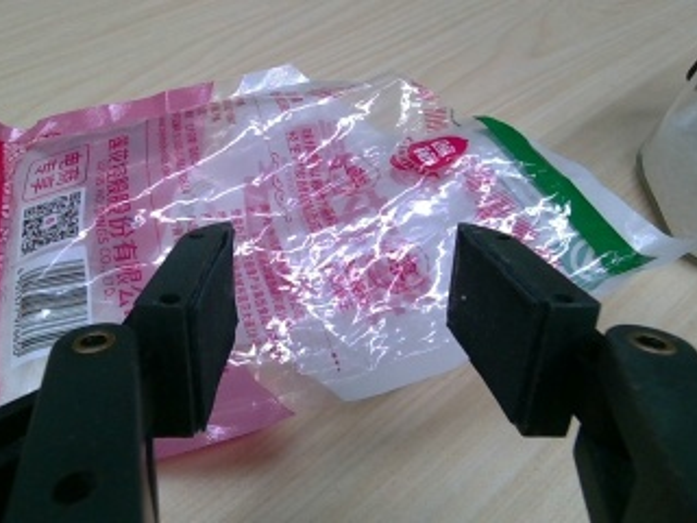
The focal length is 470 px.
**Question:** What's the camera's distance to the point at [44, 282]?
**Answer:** Seen from the camera, the point at [44, 282] lies at a depth of 140 millimeters.

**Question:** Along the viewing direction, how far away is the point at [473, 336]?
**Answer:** Looking through the camera, the point at [473, 336] is about 98 millimeters away.

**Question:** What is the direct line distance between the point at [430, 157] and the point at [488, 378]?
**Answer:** As the crow flies, the point at [430, 157] to the point at [488, 378] is 107 millimeters.

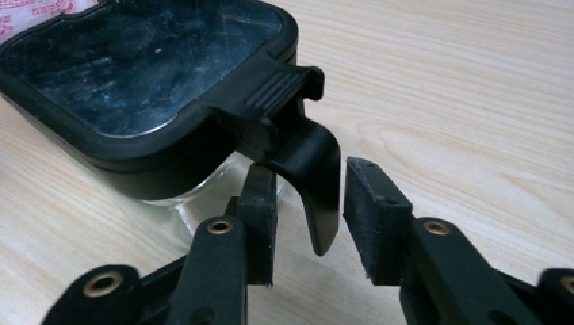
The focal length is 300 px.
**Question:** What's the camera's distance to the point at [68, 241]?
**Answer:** Seen from the camera, the point at [68, 241] lies at a depth of 142 millimeters.

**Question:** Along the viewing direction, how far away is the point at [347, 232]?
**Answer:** Looking through the camera, the point at [347, 232] is about 141 millimeters away.

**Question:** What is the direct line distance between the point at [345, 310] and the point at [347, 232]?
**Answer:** As the crow flies, the point at [345, 310] to the point at [347, 232] is 34 millimeters.

